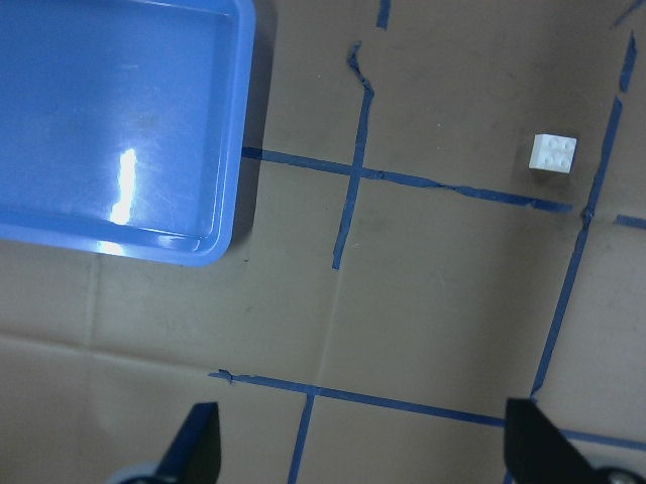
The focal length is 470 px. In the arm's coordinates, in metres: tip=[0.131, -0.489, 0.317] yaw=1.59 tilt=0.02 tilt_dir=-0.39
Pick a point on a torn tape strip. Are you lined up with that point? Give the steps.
Torn tape strip: pixel (306, 415)
Spot straight below the gripper: (339, 258)
Error right in the picture ≈ -0.039 m
Error up in the picture ≈ -0.177 m
Picture right, in the arm's axes = (cos(yaw), sin(yaw)) = (cos(1.59), sin(1.59)) = (-0.019, 1.000)
Picture up, in the arm's axes = (-sin(yaw), cos(yaw)) = (-1.000, -0.019)
Move = error right × picture right + error up × picture up = -0.039 × (-0.019, 1.000) + (-0.177) × (-1.000, -0.019) = (0.178, -0.036) m
Goal = tip + move = (0.131, -0.489) + (0.178, -0.036) = (0.309, -0.525) m
Distance to move = √(0.178² + (-0.036)²) = 0.182 m
Lined up (within 0.02 m)? 0.182 ≥ 0.02, so no
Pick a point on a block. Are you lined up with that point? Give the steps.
Block: pixel (552, 153)
Spot straight below the gripper: (339, 258)
Error right in the picture ≈ 0.200 m
Error up in the picture ≈ 0.100 m
Picture right, in the arm's axes = (cos(yaw), sin(yaw)) = (cos(1.59), sin(1.59)) = (-0.019, 1.000)
Picture up, in the arm's axes = (-sin(yaw), cos(yaw)) = (-1.000, -0.019)
Move = error right × picture right + error up × picture up = 0.200 × (-0.019, 1.000) + 0.100 × (-1.000, -0.019) = (-0.104, 0.198) m
Goal = tip + move = (0.131, -0.489) + (-0.104, 0.198) = (0.027, -0.291) m
Distance to move = √((-0.104)² + 0.198²) = 0.224 m
Lined up (within 0.02 m)? 0.224 ≥ 0.02, so no
